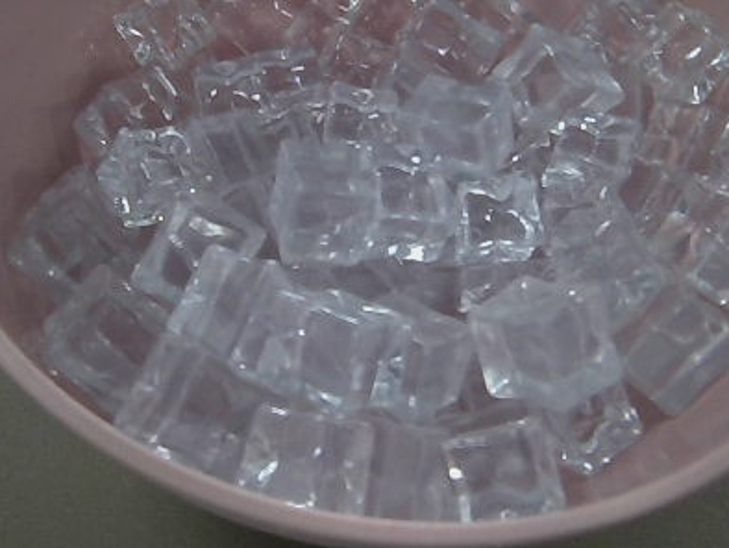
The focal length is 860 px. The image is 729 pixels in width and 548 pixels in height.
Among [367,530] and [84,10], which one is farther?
[84,10]

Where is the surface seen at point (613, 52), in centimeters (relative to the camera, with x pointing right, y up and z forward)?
(7.0, 6.2, 24.0)

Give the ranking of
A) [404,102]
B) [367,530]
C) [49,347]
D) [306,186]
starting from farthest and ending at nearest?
[404,102] > [306,186] > [49,347] > [367,530]

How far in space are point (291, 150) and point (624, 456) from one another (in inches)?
4.18

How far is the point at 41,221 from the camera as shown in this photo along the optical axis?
0.20m

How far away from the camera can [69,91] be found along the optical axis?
8.77 inches

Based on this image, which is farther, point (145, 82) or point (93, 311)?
point (145, 82)

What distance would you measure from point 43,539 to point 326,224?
0.10m

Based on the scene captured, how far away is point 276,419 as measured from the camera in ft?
0.57

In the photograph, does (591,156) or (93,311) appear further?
(591,156)

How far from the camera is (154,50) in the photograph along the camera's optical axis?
23.2 centimetres

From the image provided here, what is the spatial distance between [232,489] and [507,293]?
89 millimetres

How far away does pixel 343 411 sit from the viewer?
18.0cm

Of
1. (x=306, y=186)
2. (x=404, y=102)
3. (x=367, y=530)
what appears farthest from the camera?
(x=404, y=102)

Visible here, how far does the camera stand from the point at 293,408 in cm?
18.2

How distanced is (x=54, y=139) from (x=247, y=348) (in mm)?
83

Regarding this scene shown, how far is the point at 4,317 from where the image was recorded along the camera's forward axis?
0.527 feet

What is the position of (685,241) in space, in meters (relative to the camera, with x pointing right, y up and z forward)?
(0.076, 0.008, 0.208)

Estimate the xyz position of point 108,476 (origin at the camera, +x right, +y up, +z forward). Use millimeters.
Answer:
(-67, -53, 226)

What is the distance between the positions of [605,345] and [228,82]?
120 millimetres

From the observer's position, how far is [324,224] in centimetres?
20.9

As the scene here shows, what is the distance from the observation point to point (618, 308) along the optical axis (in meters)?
0.20

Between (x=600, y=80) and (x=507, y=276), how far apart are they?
0.07 meters
